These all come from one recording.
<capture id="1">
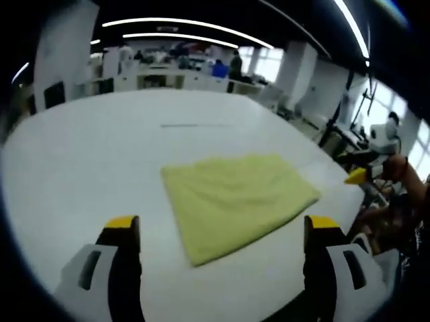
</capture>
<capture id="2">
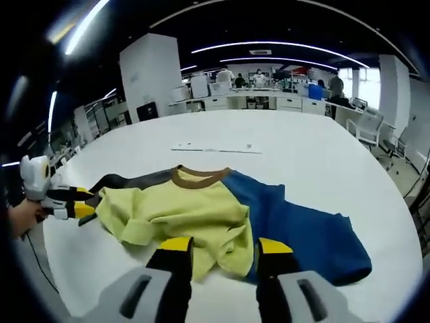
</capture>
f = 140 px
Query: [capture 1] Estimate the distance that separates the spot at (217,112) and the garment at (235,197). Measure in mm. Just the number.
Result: 488
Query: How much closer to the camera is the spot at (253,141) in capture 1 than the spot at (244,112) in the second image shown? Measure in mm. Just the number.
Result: 306
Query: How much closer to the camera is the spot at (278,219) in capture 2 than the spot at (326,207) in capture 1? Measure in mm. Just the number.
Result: 119
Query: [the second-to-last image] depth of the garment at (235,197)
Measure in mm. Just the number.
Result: 285
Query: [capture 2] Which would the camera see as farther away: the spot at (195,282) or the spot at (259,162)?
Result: spot at (259,162)
